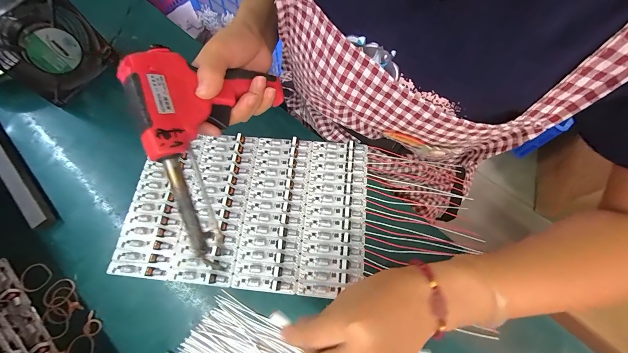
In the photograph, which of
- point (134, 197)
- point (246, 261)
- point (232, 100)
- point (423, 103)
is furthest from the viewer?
point (134, 197)

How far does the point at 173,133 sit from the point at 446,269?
255 mm

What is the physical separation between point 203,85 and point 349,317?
0.218 meters

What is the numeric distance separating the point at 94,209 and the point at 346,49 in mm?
366

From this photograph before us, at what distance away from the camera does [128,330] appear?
29.6 centimetres

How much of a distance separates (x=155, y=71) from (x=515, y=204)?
1275 mm

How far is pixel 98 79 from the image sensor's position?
42.4cm

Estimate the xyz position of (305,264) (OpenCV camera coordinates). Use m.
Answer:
(-0.010, 0.103, 0.315)

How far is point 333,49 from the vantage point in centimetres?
22.4

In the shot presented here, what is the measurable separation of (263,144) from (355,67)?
0.619ft

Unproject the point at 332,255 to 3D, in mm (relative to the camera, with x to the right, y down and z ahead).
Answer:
(22, 93, 316)

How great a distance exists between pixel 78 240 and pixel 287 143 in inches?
11.15

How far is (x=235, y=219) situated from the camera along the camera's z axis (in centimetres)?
33.4

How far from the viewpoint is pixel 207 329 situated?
282 mm

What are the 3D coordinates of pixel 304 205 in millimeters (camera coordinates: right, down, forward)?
(-13, 37, 339)

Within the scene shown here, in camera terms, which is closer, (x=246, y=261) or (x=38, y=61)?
(x=246, y=261)

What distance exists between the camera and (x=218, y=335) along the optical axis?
27.9 cm

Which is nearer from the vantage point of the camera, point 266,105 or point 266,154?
point 266,105

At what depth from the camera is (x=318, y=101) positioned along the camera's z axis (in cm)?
31.1

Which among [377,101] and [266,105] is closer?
[377,101]

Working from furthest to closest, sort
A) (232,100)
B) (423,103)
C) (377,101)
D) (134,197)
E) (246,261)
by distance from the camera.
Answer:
(134,197), (246,261), (232,100), (377,101), (423,103)

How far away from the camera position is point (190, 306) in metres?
0.304

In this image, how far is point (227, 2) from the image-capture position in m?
1.166
